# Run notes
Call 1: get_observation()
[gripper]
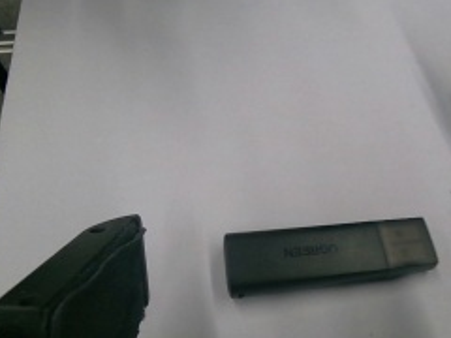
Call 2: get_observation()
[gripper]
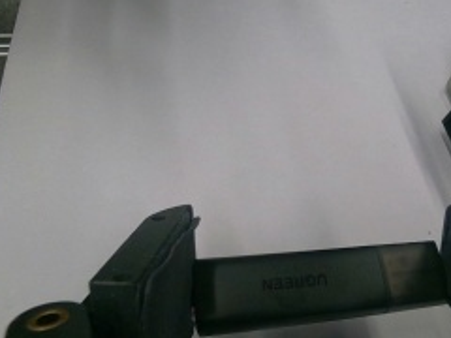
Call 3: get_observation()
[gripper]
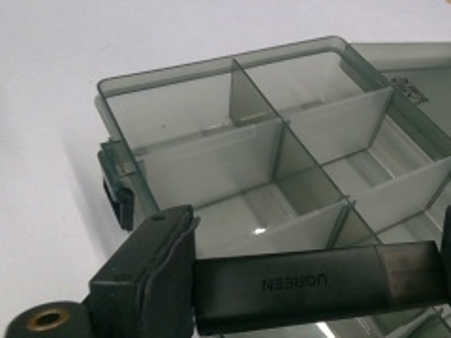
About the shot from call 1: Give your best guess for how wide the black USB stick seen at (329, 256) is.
About 1.6 cm across.
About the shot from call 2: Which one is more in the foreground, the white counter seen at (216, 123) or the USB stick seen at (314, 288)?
The USB stick is nearer the lens.
